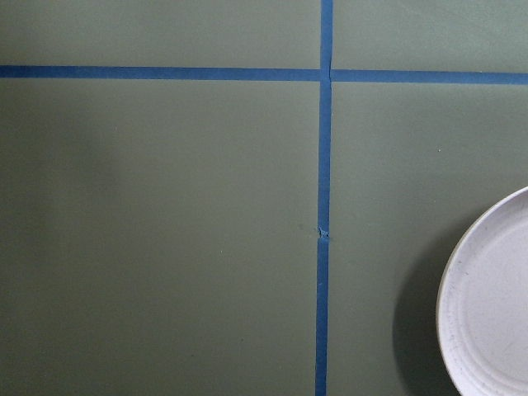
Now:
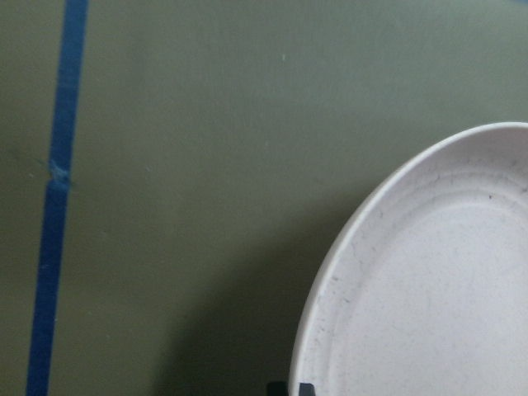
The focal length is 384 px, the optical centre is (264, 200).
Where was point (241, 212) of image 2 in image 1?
[423, 243]
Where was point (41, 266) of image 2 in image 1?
[318, 284]
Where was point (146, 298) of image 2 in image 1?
[374, 297]
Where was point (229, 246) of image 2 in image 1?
[418, 263]
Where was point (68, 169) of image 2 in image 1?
[327, 230]
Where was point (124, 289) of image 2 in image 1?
[362, 293]
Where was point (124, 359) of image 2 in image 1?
[365, 332]
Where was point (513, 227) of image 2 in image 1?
out of view
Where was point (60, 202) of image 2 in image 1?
[325, 249]
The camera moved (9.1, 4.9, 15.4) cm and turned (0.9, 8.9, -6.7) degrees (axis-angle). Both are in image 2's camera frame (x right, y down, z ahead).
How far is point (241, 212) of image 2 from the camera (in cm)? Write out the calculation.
In image 1: (423, 243)
Lens distortion: small
Without the rotation = (423, 243) rotated by (-0.9, -8.9, 6.7) degrees = (351, 261)
Shift in x = 351 − 241 = 110 px
Pixels from centre = 351 − 264 = 87 px
Depth = (focal length × move right − pixels from centre × move ahead) / shift = (384 × 9.1 − 87 × 15.4) / 110 = (3494.4 − 1339.8) / 110 = 2154.6 / 110 = 19.6 cm
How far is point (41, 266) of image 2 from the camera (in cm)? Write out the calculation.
In image 1: (318, 284)
Lens distortion: small
Without the rotation = (318, 284) rotated by (-0.9, -8.9, 6.7) degrees = (248, 292)
Shift in x = 248 − 41 = 207 px
Pixels from centre = 248 − 264 = -16 px
Depth = (focal length × move right − pixels from centre × move ahead) / shift = (384 × 9.1 − (-16) × 15.4) / 207 = (3494.4 − (-246.4)) / 207 = 3740.8 / 207 = 18.1 cm
